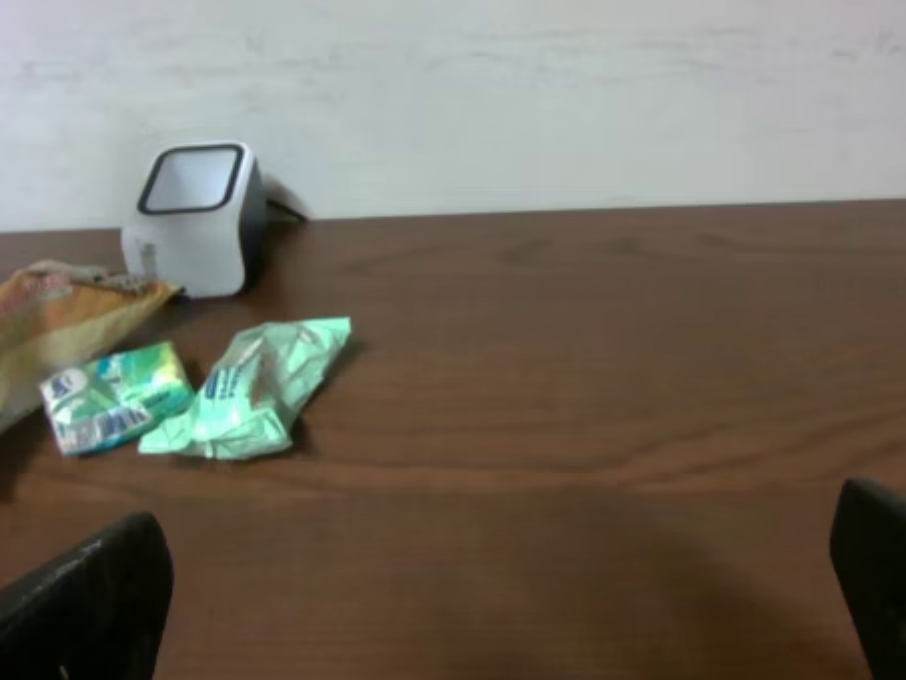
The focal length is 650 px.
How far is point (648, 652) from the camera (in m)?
0.243
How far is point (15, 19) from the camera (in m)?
0.532
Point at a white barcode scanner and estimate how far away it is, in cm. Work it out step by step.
Position in the image: (193, 237)
Endpoints: (133, 219), (265, 219)
Apparent span = 265 − 133 = 132 px
Real span ≈ 9.8 cm
Distance = focal length × real span ÷ apparent span = 650 × 9.8 ÷ 132 = 48.3 cm
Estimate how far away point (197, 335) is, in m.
0.453
